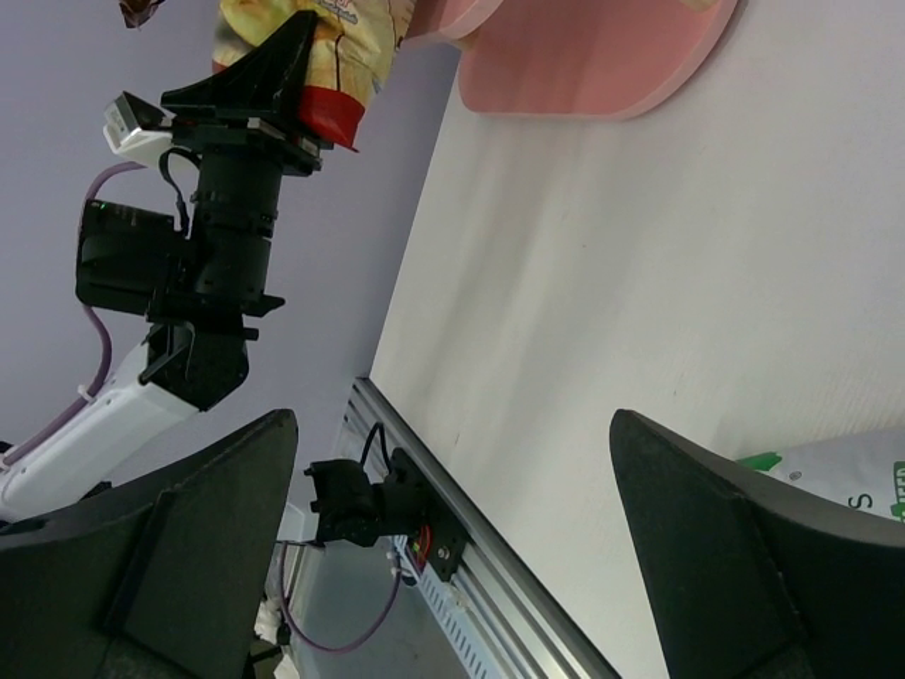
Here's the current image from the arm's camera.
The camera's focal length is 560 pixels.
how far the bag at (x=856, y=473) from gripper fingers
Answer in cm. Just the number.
20.9

